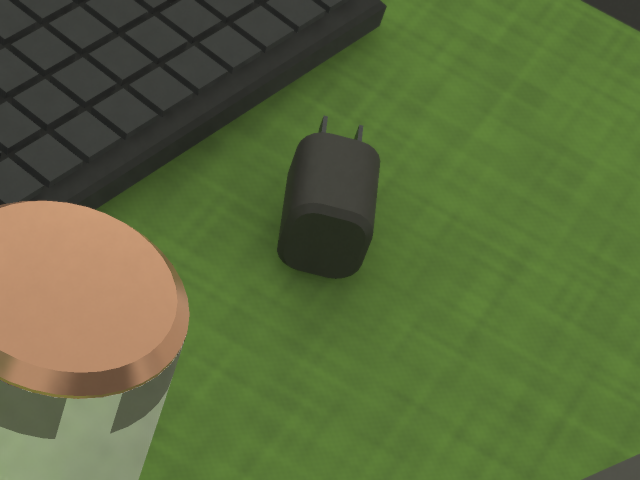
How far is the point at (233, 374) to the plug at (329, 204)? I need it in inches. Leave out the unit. 2.6
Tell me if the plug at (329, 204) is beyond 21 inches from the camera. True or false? true
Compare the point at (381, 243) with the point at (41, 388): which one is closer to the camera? point at (41, 388)
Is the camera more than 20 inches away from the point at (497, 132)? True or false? true
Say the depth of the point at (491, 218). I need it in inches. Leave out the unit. 32.9
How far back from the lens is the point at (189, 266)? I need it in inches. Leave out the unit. 30.7
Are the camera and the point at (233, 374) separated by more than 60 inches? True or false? false
